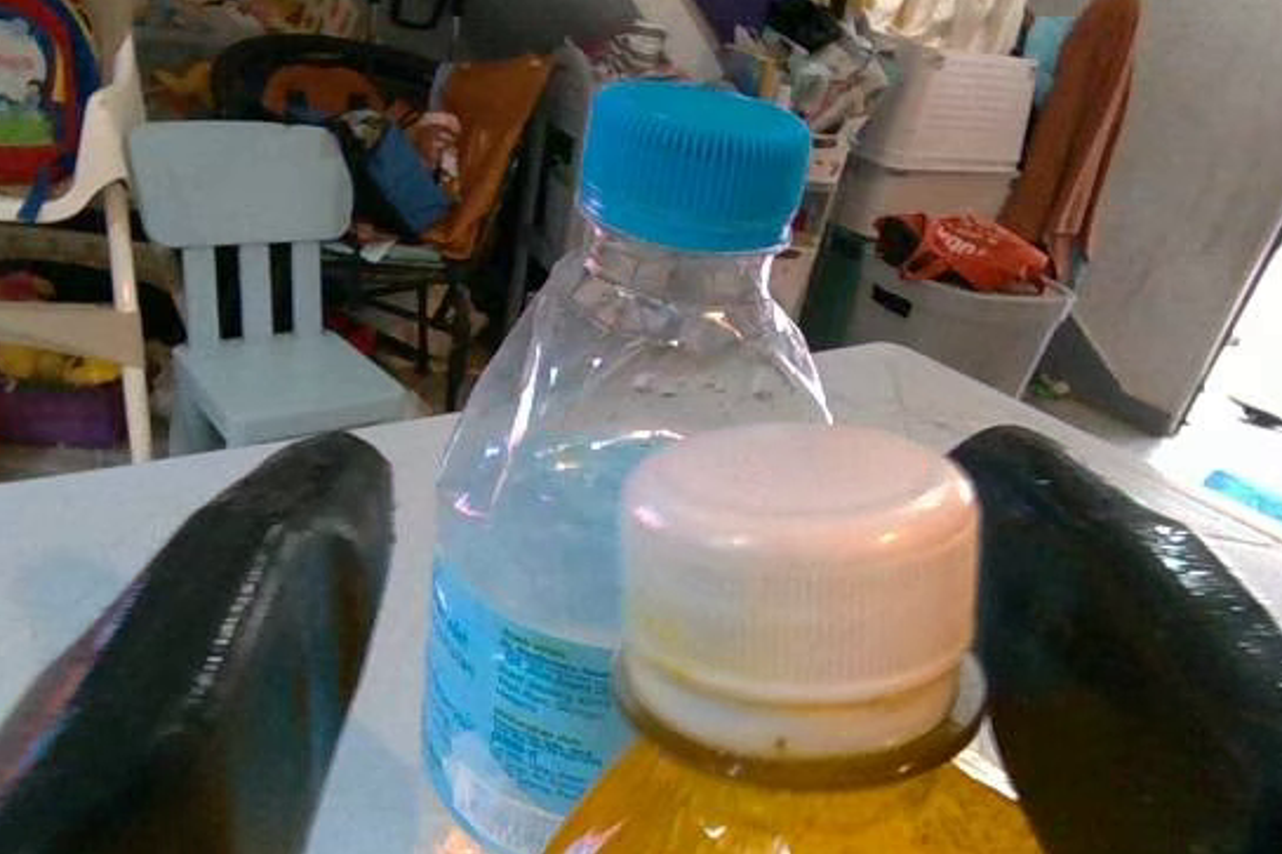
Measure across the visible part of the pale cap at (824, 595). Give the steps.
Actual size ~ 2.8 cm
Edge pixels: (625, 592), (978, 598)
Apparent size = sqrt((978 - 625)**2 + (598 - 592)**2) = 353 px
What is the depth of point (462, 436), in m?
0.160
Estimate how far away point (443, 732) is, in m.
0.169
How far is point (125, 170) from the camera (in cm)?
127.1
